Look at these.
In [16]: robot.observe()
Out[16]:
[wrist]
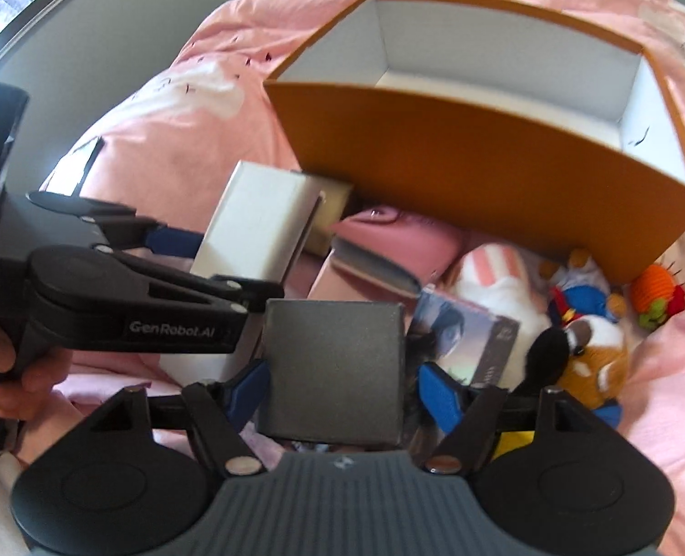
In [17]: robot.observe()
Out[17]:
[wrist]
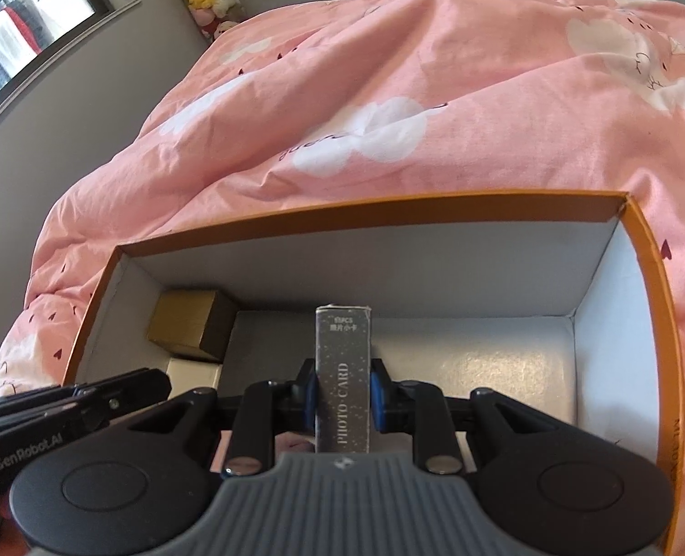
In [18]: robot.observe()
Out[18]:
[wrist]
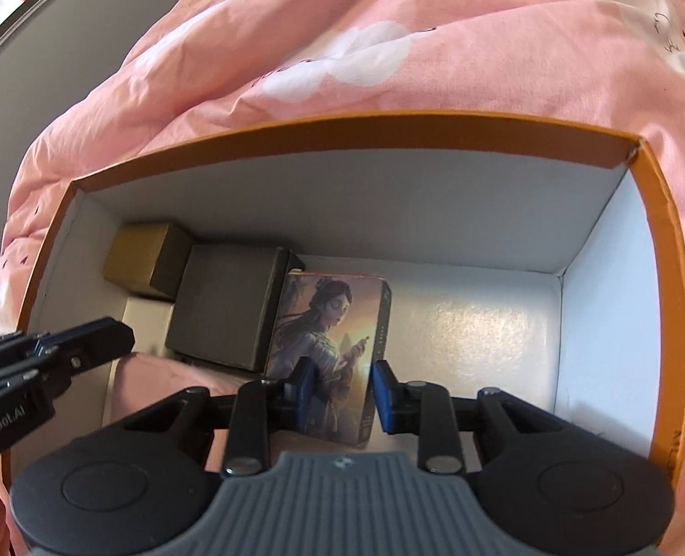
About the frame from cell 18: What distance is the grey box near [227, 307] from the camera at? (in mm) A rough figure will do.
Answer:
190 mm
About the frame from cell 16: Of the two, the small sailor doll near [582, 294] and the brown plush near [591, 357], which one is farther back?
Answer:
The small sailor doll
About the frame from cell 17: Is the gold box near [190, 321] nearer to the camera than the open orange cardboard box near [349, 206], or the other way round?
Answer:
The open orange cardboard box
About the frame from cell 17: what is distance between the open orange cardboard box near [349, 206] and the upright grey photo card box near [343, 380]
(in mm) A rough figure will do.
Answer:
71 mm
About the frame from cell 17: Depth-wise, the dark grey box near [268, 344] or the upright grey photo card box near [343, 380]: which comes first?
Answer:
The upright grey photo card box
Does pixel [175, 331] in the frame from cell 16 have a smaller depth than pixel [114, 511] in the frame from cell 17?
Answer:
No
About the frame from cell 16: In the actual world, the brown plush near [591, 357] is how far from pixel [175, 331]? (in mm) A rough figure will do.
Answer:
209 mm
